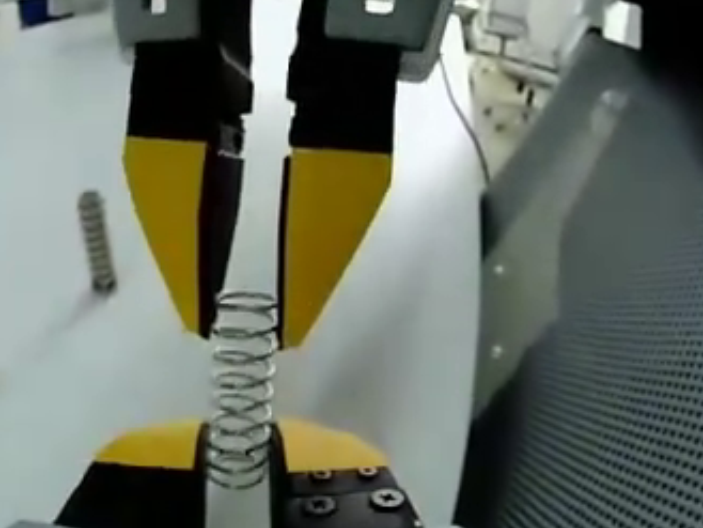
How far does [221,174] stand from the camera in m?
0.095

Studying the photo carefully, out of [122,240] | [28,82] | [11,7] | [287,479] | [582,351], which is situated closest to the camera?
[287,479]

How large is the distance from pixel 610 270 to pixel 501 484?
0.374 feet

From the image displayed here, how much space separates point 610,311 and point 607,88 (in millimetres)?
164

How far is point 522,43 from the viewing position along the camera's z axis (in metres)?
3.505

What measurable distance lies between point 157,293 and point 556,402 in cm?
21.0

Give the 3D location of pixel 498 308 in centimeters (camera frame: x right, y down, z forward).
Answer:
(9.5, 3.0, 27.8)

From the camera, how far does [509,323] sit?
26.0 cm

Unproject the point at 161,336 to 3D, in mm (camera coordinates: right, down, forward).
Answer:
(-90, 37, 204)

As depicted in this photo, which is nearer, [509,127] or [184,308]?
[184,308]

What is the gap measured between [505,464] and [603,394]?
55 millimetres

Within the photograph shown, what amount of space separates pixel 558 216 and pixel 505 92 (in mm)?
3708

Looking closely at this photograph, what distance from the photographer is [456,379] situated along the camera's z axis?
0.710 ft

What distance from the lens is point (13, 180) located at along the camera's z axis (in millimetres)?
290

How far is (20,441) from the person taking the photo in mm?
139

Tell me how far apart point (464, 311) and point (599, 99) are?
0.572 ft

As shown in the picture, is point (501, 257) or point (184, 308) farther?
point (501, 257)

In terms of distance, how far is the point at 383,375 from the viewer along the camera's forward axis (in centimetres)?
21.2

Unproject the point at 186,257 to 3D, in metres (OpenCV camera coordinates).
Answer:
(-0.036, -0.001, 0.095)

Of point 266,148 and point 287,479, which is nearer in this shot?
point 287,479

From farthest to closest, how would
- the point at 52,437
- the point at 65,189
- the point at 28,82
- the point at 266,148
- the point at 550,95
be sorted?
1. the point at 28,82
2. the point at 266,148
3. the point at 550,95
4. the point at 65,189
5. the point at 52,437

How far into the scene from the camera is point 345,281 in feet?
0.854

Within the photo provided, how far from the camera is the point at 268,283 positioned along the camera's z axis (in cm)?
24.9
